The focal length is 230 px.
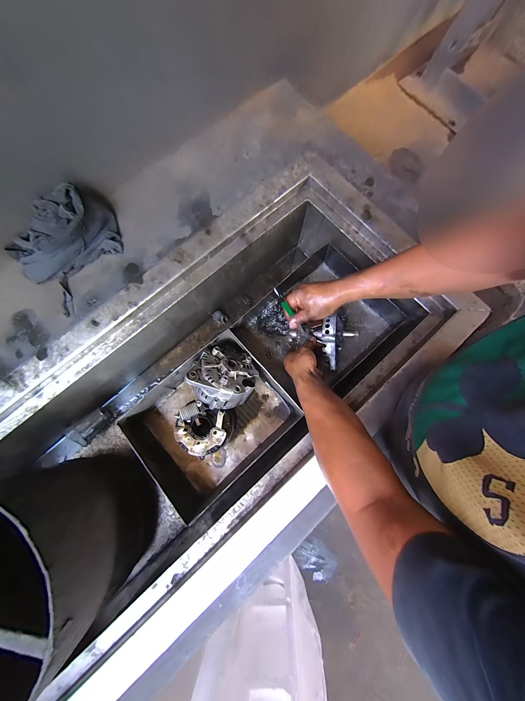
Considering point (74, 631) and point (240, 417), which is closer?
point (74, 631)

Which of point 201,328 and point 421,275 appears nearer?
point 421,275

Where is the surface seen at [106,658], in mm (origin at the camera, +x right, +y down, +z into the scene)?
(-245, 483, 367)

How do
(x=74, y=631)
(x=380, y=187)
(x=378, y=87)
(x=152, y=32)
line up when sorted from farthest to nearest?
(x=378, y=87), (x=380, y=187), (x=152, y=32), (x=74, y=631)

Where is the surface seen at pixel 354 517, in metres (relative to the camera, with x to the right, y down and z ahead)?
(0.108, 0.195, 0.274)

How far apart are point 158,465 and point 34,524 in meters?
0.20

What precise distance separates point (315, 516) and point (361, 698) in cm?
155.0

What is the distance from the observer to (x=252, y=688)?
719 millimetres

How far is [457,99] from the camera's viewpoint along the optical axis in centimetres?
70.2

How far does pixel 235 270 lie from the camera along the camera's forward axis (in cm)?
57.4

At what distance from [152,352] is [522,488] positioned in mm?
650

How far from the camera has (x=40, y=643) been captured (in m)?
0.30

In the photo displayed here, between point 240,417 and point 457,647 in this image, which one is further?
point 240,417

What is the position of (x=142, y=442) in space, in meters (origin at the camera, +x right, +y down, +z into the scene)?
(-0.276, 0.212, 0.539)

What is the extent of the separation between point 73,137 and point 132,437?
0.58 m

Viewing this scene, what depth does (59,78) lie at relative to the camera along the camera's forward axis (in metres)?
0.36

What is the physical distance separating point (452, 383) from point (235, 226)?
47.9 cm

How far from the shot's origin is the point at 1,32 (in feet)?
1.00

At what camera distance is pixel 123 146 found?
46.4cm

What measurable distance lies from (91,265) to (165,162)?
0.28 m

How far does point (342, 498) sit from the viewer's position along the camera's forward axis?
0.961 ft

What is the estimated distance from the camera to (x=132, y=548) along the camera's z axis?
499 mm

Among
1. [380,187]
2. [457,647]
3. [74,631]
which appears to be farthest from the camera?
[380,187]
